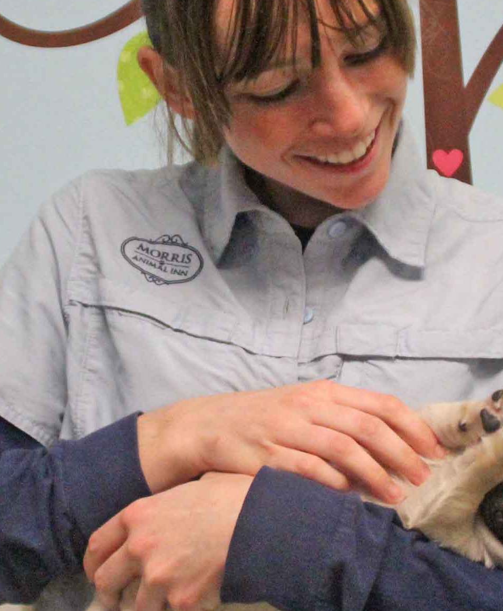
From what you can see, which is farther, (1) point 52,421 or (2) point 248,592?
(1) point 52,421

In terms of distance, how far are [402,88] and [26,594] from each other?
23.8 inches

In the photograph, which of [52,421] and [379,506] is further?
[52,421]

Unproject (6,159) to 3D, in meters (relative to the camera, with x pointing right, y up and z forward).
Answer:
(-0.37, 0.22, 1.53)

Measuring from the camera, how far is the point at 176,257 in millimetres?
1071

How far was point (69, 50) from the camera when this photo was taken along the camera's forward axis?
149 centimetres

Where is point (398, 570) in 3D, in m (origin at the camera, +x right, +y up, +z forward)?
(0.12, -0.22, 0.82)

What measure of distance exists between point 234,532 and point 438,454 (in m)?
0.21

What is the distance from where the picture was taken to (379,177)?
0.99 meters

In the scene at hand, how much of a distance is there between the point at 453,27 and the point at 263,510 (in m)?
0.85

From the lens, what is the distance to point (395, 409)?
90 cm

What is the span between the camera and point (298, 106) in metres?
0.92

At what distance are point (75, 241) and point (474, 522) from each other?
50 centimetres

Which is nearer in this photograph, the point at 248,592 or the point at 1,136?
the point at 248,592

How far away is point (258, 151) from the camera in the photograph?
971mm

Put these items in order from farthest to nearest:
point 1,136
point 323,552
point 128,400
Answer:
point 1,136
point 128,400
point 323,552

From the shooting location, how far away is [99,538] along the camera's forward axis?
35.4 inches

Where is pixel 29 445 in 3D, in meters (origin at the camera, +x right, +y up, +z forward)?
(-0.23, -0.14, 1.05)

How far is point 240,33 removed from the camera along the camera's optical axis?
879 millimetres

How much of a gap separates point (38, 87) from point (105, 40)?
0.41ft

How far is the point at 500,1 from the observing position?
1.39 meters

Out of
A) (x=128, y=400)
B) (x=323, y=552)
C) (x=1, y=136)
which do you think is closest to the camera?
(x=323, y=552)

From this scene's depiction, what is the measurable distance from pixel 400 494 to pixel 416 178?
0.34 metres
